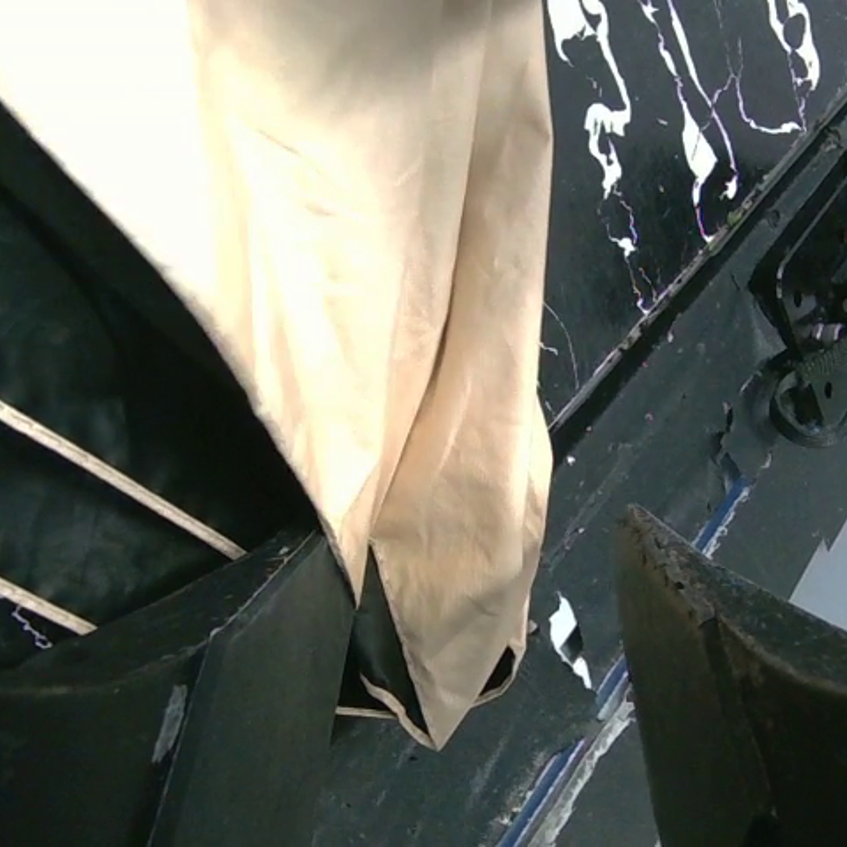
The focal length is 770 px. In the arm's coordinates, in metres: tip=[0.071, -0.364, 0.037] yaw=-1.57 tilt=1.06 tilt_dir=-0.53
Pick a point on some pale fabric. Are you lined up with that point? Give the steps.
Pale fabric: at (306, 140)
Going straight down, the gripper lands at: (480, 521)
Gap right in the image ≈ -0.034 m
Gap up in the image ≈ 0.067 m
Image right, in the arm's axes = (cos(yaw), sin(yaw)) = (cos(-1.57), sin(-1.57)) = (0.001, -1.000)
Image up, in the arm's axes = (-sin(yaw), cos(yaw)) = (1.000, 0.001)
Move = gap right * image right + gap up * image up = -0.034 * (0.001, -1.000) + 0.067 * (1.000, 0.001) = (0.067, 0.034) m
Target = tip + move = (0.071, -0.364) + (0.067, 0.034) = (0.138, -0.330) m
Length of the move = sqrt(0.067^2 + 0.034^2) = 0.075 m
Lined up (within 0.02 m)? 0.075 >= 0.02, so no
